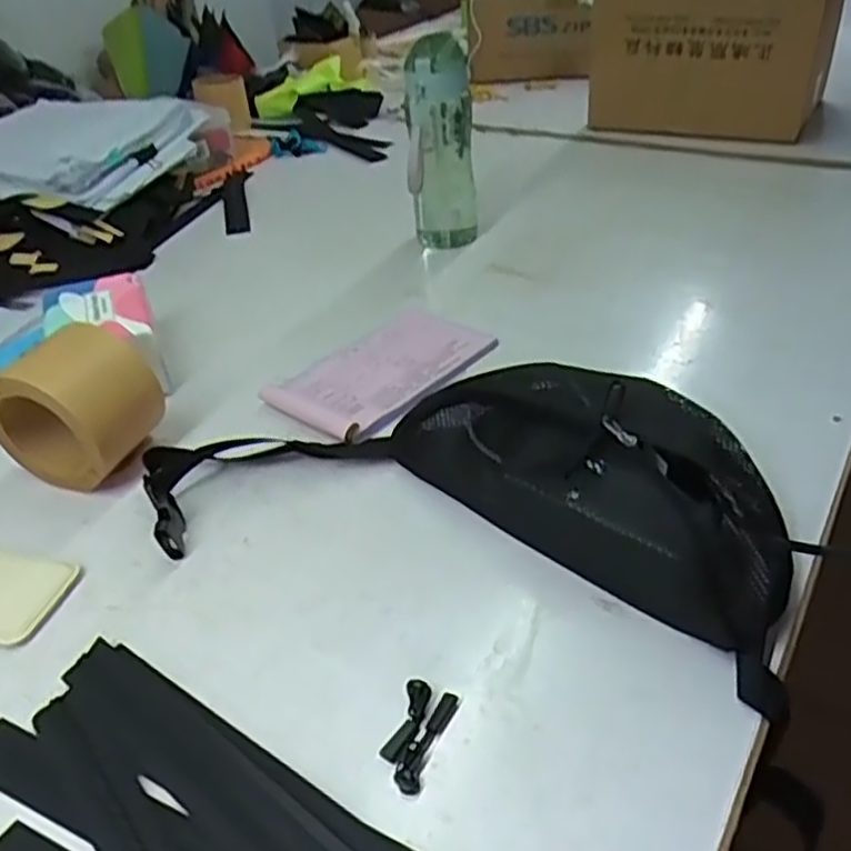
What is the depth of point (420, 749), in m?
0.405
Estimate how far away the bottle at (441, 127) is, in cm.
84.1
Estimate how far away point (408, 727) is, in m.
0.411
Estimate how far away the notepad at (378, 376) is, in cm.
68.4
